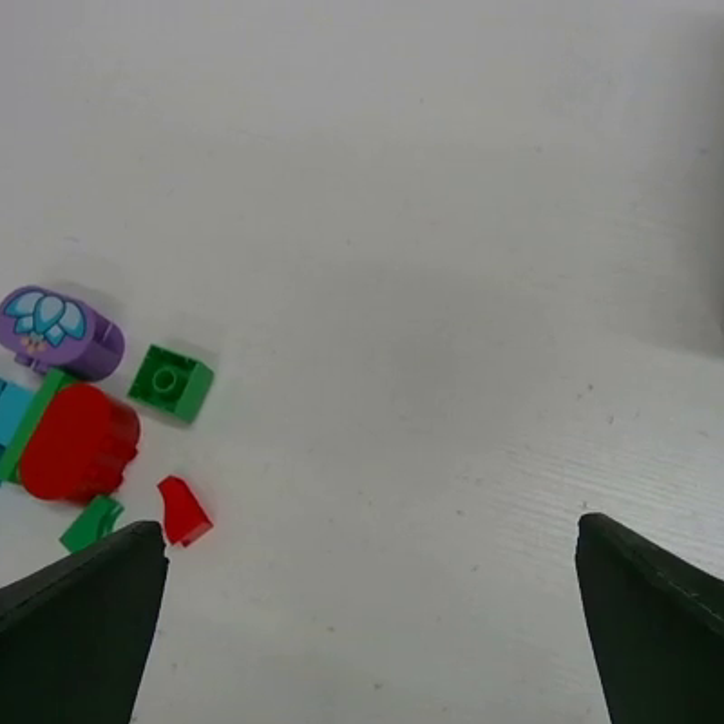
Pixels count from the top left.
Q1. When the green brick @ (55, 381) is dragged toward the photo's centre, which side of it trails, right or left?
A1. left

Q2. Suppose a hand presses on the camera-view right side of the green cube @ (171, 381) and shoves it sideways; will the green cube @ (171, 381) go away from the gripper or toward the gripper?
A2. away from the gripper

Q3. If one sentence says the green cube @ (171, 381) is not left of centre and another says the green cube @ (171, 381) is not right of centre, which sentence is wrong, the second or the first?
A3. the first

